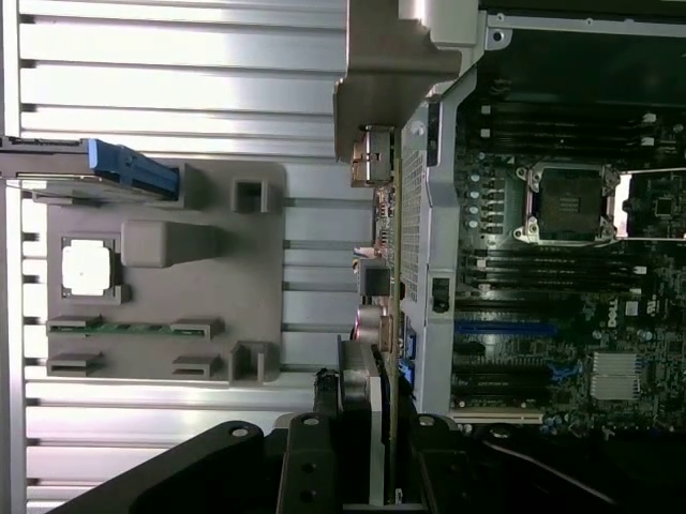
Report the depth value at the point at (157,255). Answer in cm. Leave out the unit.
25.4
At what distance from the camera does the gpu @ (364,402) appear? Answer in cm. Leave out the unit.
12.0
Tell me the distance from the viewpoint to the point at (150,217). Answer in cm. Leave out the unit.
38.9
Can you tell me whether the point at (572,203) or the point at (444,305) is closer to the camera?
point at (444,305)
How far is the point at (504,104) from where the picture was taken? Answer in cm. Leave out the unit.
37.7
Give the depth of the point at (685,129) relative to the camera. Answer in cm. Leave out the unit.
38.5
